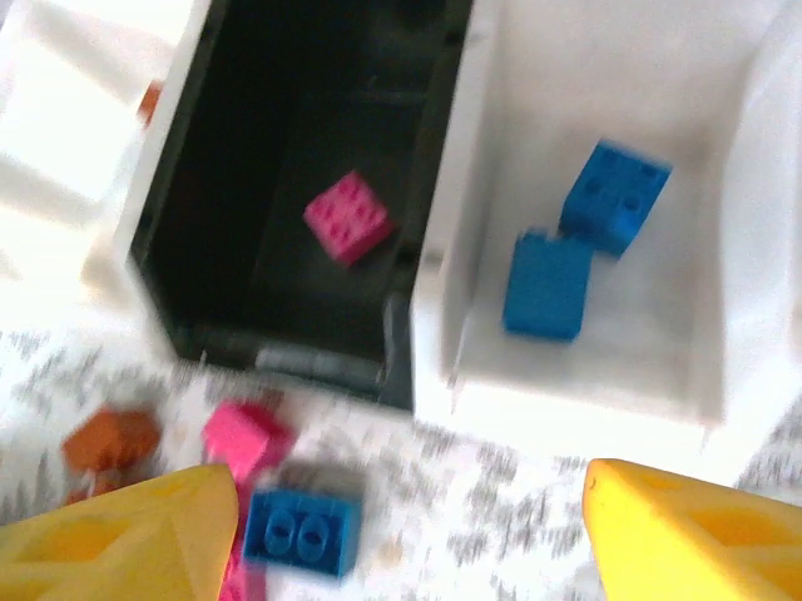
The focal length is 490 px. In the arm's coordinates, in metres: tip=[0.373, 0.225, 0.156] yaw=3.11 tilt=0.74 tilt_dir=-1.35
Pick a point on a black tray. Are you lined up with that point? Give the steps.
Black tray: at (305, 93)
Spot straight below the gripper: (478, 456)
Gap right in the image ≈ -0.084 m
Gap up in the image ≈ 0.196 m
Image right, in the arm's axes = (cos(yaw), sin(yaw)) = (cos(3.11), sin(3.11)) = (-1.000, 0.032)
Image up, in the arm's axes = (-sin(yaw), cos(yaw)) = (-0.032, -1.000)
Move = gap right × image right + gap up × image up = -0.084 × (-1.000, 0.032) + 0.196 × (-0.032, -1.000) = (0.078, -0.199) m
New position = tip + move = (0.373, 0.225) + (0.078, -0.199) = (0.451, 0.026) m
Length of the move = √(0.078² + (-0.199)²) = 0.214 m
Lined up (within 0.02 m)? 0.214 ≥ 0.02, so no
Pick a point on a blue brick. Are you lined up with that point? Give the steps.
Blue brick: at (296, 529)
Spot straight below the gripper: (478, 456)
Gap right in the image ≈ -0.080 m
Gap up in the image ≈ -0.031 m
Image right, in the arm's axes = (cos(yaw), sin(yaw)) = (cos(3.11), sin(3.11)) = (-1.000, 0.032)
Image up, in the arm's axes = (-sin(yaw), cos(yaw)) = (-0.032, -1.000)
Move = gap right × image right + gap up × image up = -0.080 × (-1.000, 0.032) + (-0.031) × (-0.032, -1.000) = (0.081, 0.028) m
New position = tip + move = (0.373, 0.225) + (0.081, 0.028) = (0.454, 0.253) m
Length of the move = √(0.081² + 0.028²) = 0.086 m
Lined up (within 0.02 m)? 0.086 ≥ 0.02, so no
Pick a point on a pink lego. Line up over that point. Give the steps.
Pink lego: at (346, 218)
Spot straight below the gripper: (478, 456)
Gap right in the image ≈ -0.056 m
Gap up in the image ≈ 0.113 m
Image right, in the arm's axes = (cos(yaw), sin(yaw)) = (cos(3.11), sin(3.11)) = (-1.000, 0.032)
Image up, in the arm's axes = (-sin(yaw), cos(yaw)) = (-0.032, -1.000)
Move = gap right × image right + gap up × image up = -0.056 × (-1.000, 0.032) + 0.113 × (-0.032, -1.000) = (0.052, -0.115) m
New position = tip + move = (0.373, 0.225) + (0.052, -0.115) = (0.425, 0.110) m
Length of the move = √(0.052² + (-0.115)²) = 0.126 m
Already lined up (within 0.02 m)? 0.126 ≥ 0.02, so no
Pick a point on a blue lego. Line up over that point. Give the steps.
Blue lego: at (610, 199)
Spot straight below the gripper: (478, 456)
Gap right in the image ≈ 0.063 m
Gap up in the image ≈ 0.099 m
Image right, in the arm's axes = (cos(yaw), sin(yaw)) = (cos(3.11), sin(3.11)) = (-1.000, 0.032)
Image up, in the arm's axes = (-sin(yaw), cos(yaw)) = (-0.032, -1.000)
Move = gap right × image right + gap up × image up = 0.063 × (-1.000, 0.032) + 0.099 × (-0.032, -1.000) = (-0.066, -0.097) m
New position = tip + move = (0.373, 0.225) + (-0.066, -0.097) = (0.307, 0.128) m
Length of the move = √((-0.066)² + (-0.097)²) = 0.117 m
Already lined up (within 0.02 m)? 0.117 ≥ 0.02, so no
